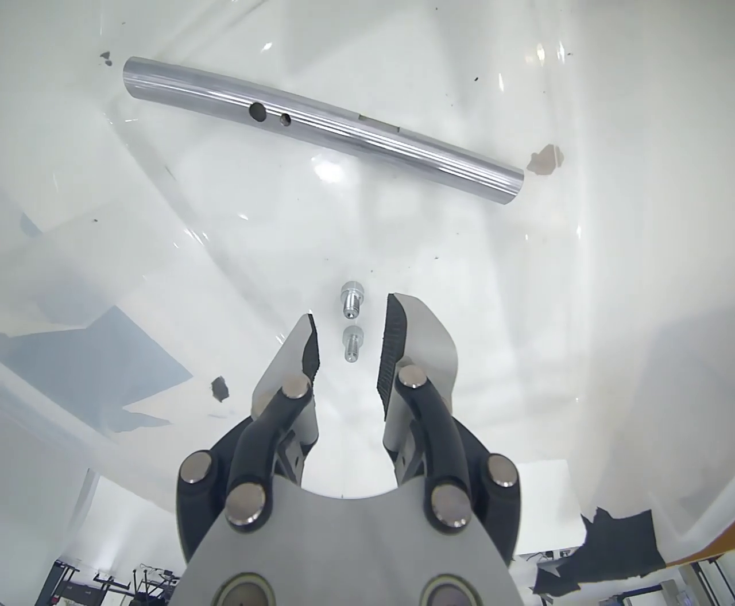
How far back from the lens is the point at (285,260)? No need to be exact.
Depth: 15 cm.
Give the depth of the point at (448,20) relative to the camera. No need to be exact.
Approximately 9 cm.
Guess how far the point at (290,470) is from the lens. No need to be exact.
Roughly 7 cm from the viewpoint.
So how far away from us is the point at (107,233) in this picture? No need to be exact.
Depth: 14 cm.
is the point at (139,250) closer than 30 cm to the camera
Yes
